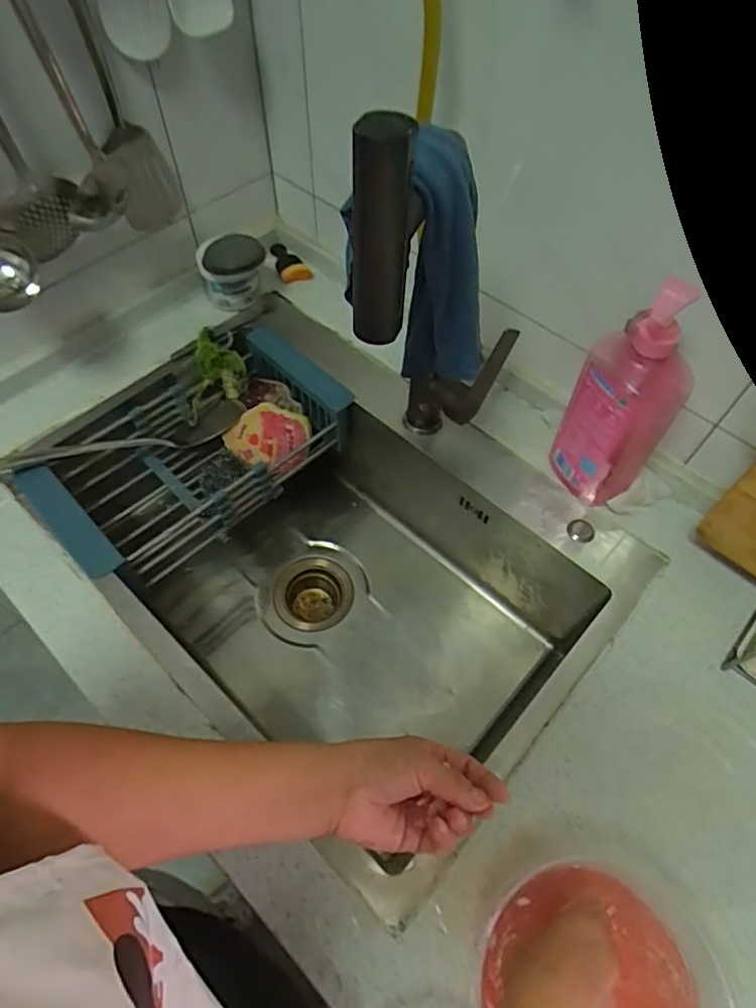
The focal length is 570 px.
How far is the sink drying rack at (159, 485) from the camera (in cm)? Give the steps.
Edges: (58, 542), (320, 368)
Physical span ≈ 41.6 cm
Apparent span = √((320 - 58)² + (542 - 368)²) = 315 px
Distance = focal length × physical span / apparent span = 570 × 41.6 / 315 = 75.3 cm
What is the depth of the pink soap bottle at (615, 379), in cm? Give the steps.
Edges: (696, 288), (567, 489)
Physical span ≈ 23.6 cm
Apparent span = √((696 - 567)² + (489 - 288)²) = 239 px
Distance = focal length × physical span / apparent span = 570 × 23.6 / 239 = 56.3 cm
